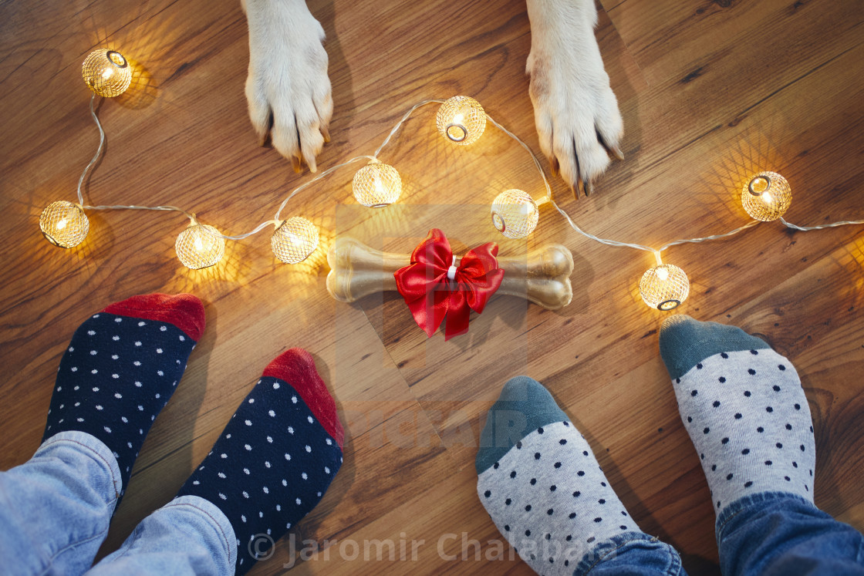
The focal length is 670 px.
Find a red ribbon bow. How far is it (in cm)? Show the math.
Location: (447, 283)
Edges: (405, 303), (497, 260)
Size in pixels = sqrt((497 - 405)^2 + (303 - 260)^2) = 102 px
True size: about 8.5 cm
Distance = focal length * true size / size in pixels = 670 * 8.5 / 102 = 55.8 cm
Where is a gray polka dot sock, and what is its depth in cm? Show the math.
Location: (740, 410)
Edges: (683, 315), (808, 500)
Size in pixels = sqrt((808 - 683)^2 + (500 - 315)^2) = 223 px
True size: about 19.7 cm
Distance = focal length * true size / size in pixels = 670 * 19.7 / 223 = 59.2 cm
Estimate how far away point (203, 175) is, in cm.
62.4
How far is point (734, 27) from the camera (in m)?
0.61
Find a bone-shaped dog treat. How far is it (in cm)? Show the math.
Location: (517, 281)
Edges: (330, 267), (568, 278)
Size in pixels = sqrt((568 - 330)^2 + (278 - 267)^2) = 238 px
True size: about 20.8 cm
Distance = focal length * true size / size in pixels = 670 * 20.8 / 238 = 58.6 cm
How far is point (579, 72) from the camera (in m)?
0.55
